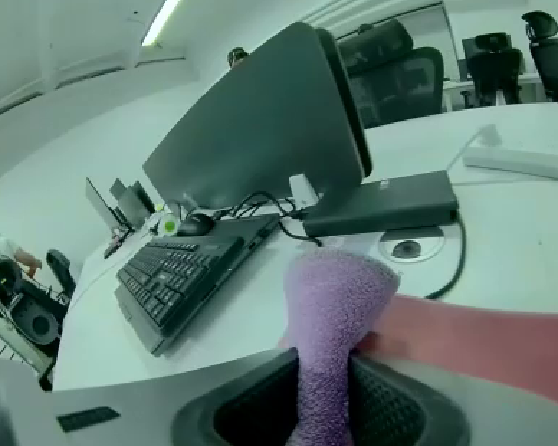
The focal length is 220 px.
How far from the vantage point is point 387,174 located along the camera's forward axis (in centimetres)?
34.8

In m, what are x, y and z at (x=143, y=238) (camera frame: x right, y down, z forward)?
(-0.677, 0.065, 1.034)

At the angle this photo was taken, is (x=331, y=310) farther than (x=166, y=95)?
No

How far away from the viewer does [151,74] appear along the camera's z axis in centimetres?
364.3

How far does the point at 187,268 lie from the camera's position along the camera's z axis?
26.6 cm

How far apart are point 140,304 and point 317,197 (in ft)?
1.016

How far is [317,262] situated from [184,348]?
0.205 meters

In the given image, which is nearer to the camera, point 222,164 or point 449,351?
point 449,351

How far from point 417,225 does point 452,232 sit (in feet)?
0.119

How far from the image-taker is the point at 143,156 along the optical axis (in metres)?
3.516

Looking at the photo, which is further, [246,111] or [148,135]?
[148,135]

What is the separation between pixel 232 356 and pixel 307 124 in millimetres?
298

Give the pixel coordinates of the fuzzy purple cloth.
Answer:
(327, 351)

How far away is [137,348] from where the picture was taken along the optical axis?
25.5 cm

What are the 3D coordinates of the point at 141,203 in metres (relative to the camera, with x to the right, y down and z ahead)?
(-0.746, -0.111, 1.132)

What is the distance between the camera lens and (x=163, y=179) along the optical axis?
718mm

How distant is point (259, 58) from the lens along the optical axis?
276 millimetres

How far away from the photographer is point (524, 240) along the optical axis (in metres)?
0.113
